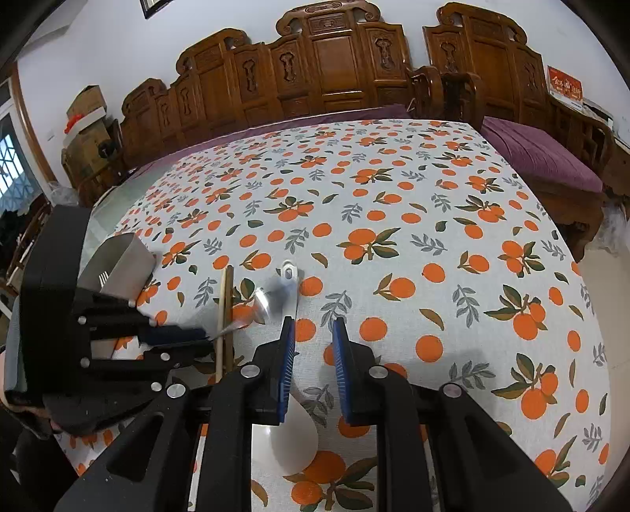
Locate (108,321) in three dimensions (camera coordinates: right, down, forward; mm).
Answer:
(-153, 42, 129)

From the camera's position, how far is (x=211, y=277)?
249 millimetres

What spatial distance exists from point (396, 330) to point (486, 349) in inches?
2.92

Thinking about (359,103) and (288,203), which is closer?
(288,203)

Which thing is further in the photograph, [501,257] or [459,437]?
[501,257]

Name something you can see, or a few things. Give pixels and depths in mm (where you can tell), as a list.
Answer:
- holder (121,256)
- wall (97,48)
- tablecloth (393,275): 202 mm
- chopsticks (225,315): 210 mm
- carved chairs (334,59): 848 mm
- blurred metal spoon (263,302): 193 mm

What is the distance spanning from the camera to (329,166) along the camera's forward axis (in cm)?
36.0

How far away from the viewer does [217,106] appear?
3.638 ft

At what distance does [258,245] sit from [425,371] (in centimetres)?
20.8

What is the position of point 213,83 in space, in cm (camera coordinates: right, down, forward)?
(-58.1, -105.9, 102.6)

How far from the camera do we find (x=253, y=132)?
1037 millimetres

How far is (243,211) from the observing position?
1.063ft

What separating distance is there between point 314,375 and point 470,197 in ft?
0.894

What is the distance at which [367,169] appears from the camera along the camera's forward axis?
1.083ft

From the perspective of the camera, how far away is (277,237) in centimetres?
26.8

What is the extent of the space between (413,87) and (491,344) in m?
1.009

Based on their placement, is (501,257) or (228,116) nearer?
(501,257)

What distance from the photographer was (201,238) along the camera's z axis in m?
0.306
